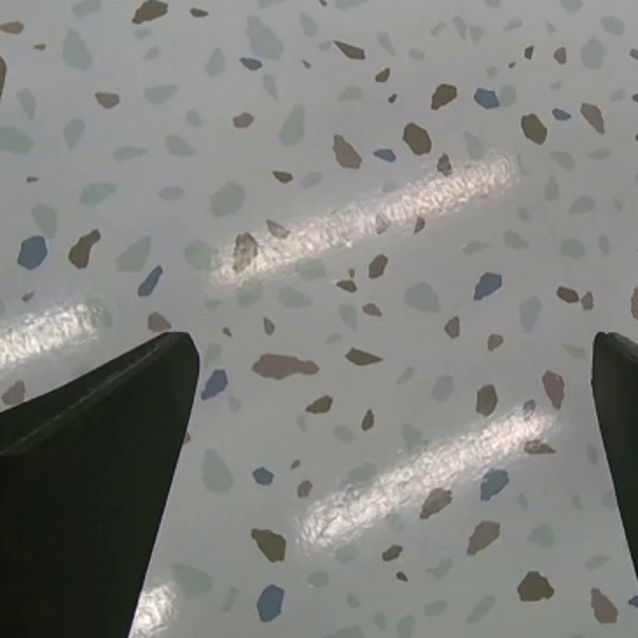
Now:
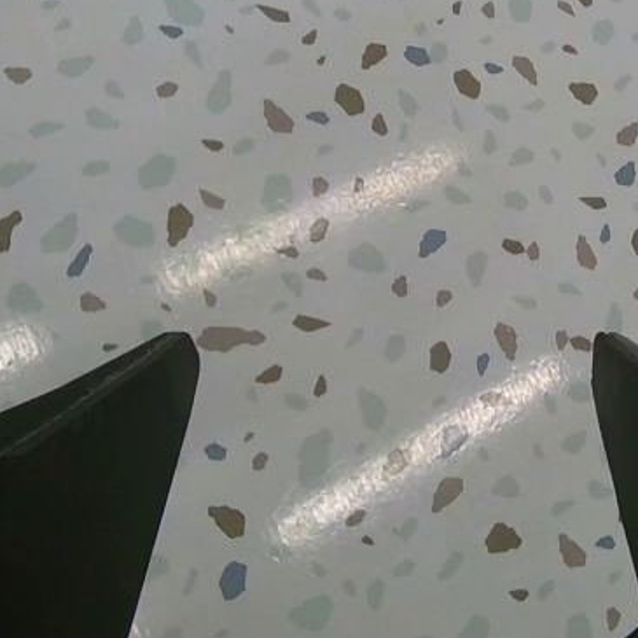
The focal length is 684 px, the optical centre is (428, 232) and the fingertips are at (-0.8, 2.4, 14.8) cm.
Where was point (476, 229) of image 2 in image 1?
[532, 275]
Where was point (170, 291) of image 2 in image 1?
[232, 316]
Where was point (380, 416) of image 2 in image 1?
[424, 455]
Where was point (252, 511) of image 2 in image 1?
[293, 537]
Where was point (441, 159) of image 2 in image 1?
[502, 203]
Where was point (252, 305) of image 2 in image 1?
[308, 335]
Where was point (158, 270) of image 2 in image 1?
[222, 295]
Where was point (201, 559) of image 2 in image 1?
[241, 579]
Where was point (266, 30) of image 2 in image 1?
[341, 66]
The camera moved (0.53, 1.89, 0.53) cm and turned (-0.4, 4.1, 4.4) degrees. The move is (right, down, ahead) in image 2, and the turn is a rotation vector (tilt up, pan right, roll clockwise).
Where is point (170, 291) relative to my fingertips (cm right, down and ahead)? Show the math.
Match in image 1: (232, 316)
Lens distortion: small
Corrected for the turn = (232, 316) rotated by (0.4, -4.1, -4.4) degrees = (185, 330)
Parallax in y = 330 - 291 = 39 px
Pixels from centre = 330 - 232 = 98 px
Depth = (focal length × move down - pixels from centre × move ahead) / parallax = (684 × 1.89 - 98 × 0.53) / 39 = (1292.76 - 51.94) / 39 = 1240.82 / 39 = 31.8 cm
Right of the camera = (x - centre x) × depth / focal length = (170 - 428) × 31.8 / 684 = -12.0 cm
Down from the camera = (y - centre y) × depth / focal length = (291 - 232) × 31.8 / 684 = 2.7 cm
Offset = (right, down, depth) - fingertips = (-12.0, 2.7, 31.8) - (-0.8, 2.4, 14.8) = (-11.2, 0.3, 17.0) cm
If I closed now, would that point be between the fingertips? no
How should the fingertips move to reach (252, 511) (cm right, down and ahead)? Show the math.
Match in image 1: (293, 537)
Lens distortion: small
Corrected for the turn = (293, 537) rotated by (0.4, -4.1, -4.4) degrees = (266, 547)
Parallax in y = 547 - 511 = 36 px
Pixels from centre = 547 - 232 = 315 px
Depth = (focal length × move down - pixels from centre × move ahead) / parallax = (684 × 1.89 - 315 × 0.53) / 36 = (1292.76 - 166.95) / 36 = 1125.81 / 36 = 31.3 cm
Right of the camera ≈ -8.2 cm
Down from the camera ≈ 12.9 cm
Offset = (right, down, depth) - fingertips = (-8.2, 12.9, 31.3) - (-0.8, 2.4, 14.8) = (-7.4, 10.5, 16.5) cm
If I closed now, would that point be between the fingertips? no
